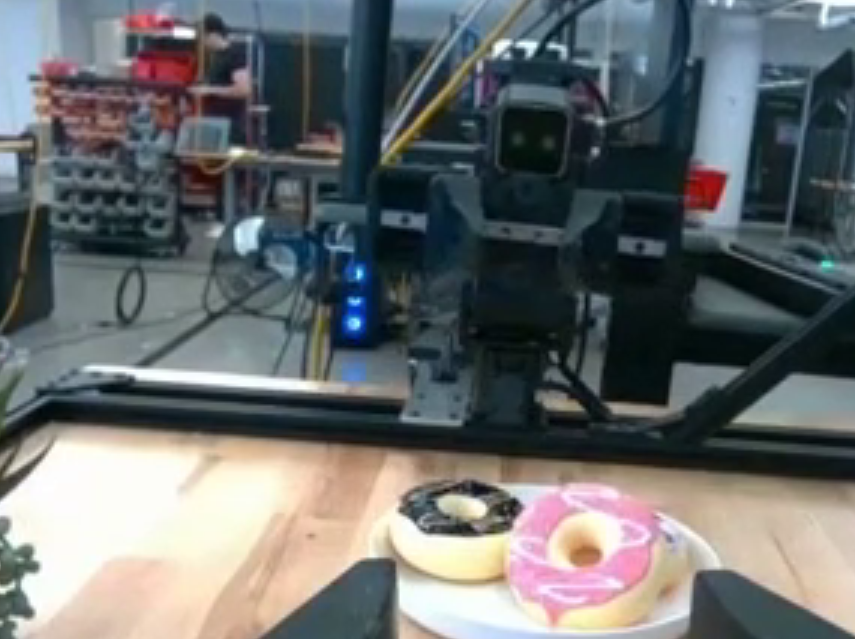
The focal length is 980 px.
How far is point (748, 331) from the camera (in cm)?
121.9
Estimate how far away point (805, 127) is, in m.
3.991
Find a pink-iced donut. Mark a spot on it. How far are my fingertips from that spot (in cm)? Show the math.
Where the fingertips would meet: at (561, 612), depth: about 11.0 cm
Pink-iced donut: at (592, 547), depth: about 54.1 cm
Ahead = object depth - fingertip depth = 54.1 - 11.0 = 43.1 cm
Right of the fingertips: about 5.7 cm
Down from the fingertips: about 3.9 cm
Total distance = sqrt(ahead^2 + right^2 + down^2) = sqrt(43.1^2 + 5.7^2 + 3.9^2) = 43.6 cm
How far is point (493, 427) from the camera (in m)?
0.786
